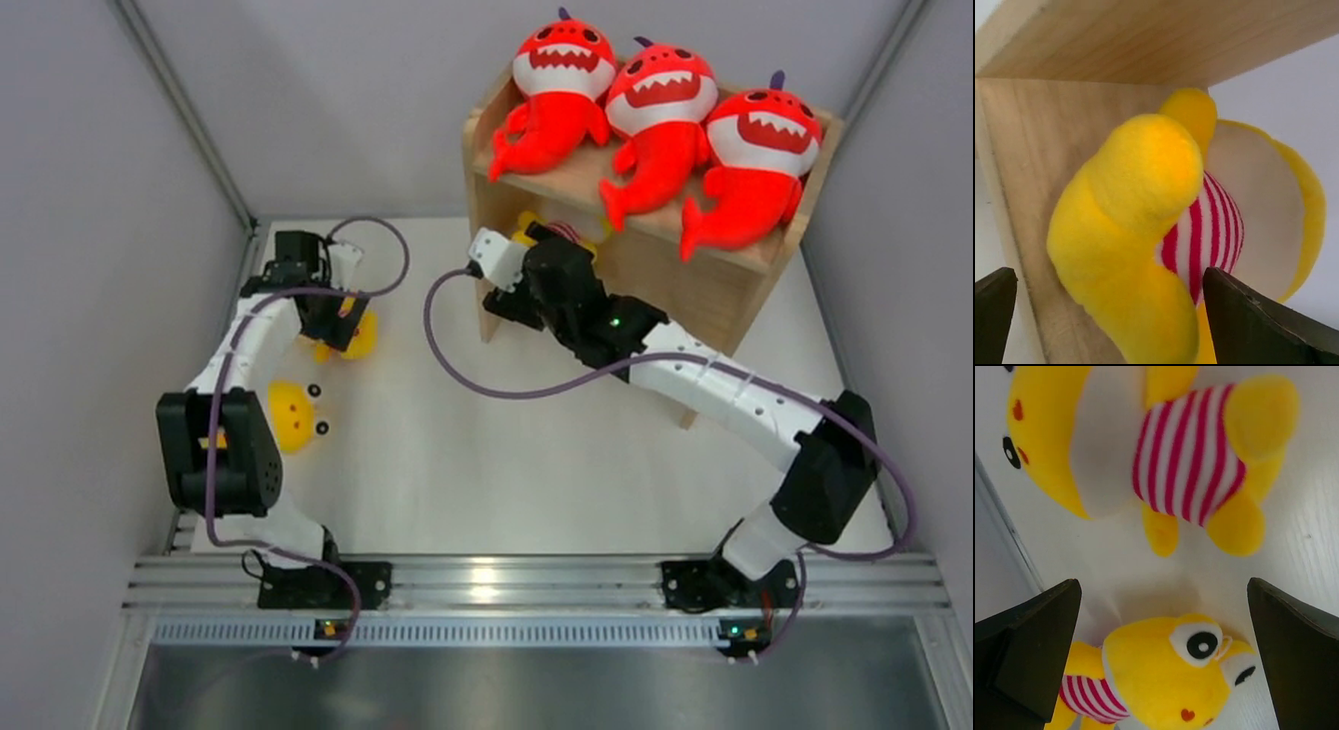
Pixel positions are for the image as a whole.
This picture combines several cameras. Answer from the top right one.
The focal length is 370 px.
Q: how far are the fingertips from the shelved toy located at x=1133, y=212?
about 2.8 cm
